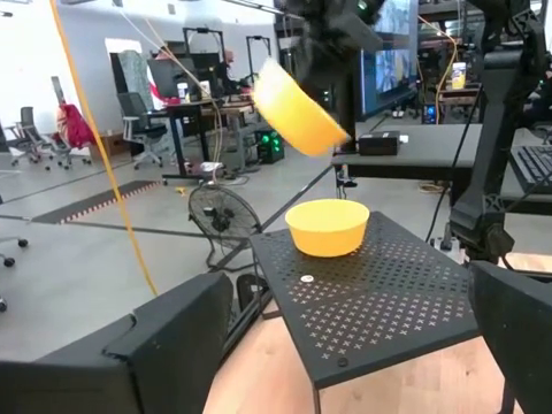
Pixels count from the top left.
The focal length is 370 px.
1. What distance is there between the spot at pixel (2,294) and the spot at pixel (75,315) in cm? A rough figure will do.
75 centimetres
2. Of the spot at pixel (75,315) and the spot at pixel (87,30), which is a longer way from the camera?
the spot at pixel (87,30)
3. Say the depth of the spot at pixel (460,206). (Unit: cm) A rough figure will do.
62 centimetres
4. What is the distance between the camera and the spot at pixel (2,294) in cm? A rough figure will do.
268 centimetres
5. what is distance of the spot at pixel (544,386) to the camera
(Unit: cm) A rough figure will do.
7 centimetres
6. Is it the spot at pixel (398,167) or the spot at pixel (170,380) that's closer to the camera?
the spot at pixel (170,380)
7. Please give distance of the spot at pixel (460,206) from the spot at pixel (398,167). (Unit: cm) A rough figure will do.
40 centimetres
